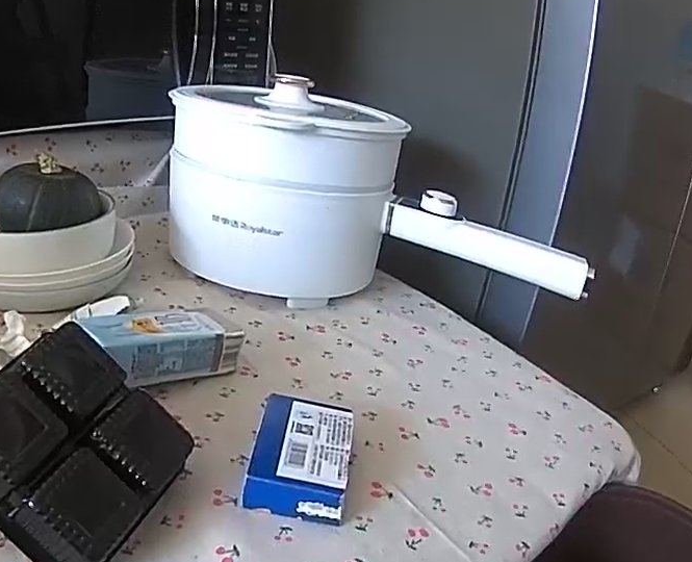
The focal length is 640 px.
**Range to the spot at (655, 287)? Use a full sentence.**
The spot at (655, 287) lies at roughly 971 mm from the camera.

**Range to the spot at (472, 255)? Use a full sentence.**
The spot at (472, 255) lies at roughly 603 mm from the camera.

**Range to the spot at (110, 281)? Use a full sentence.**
The spot at (110, 281) lies at roughly 525 mm from the camera.

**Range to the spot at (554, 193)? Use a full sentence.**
The spot at (554, 193) lies at roughly 671 mm from the camera.

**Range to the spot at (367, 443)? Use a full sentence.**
The spot at (367, 443) lies at roughly 422 mm from the camera.

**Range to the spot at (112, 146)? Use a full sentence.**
The spot at (112, 146) lies at roughly 702 mm from the camera.

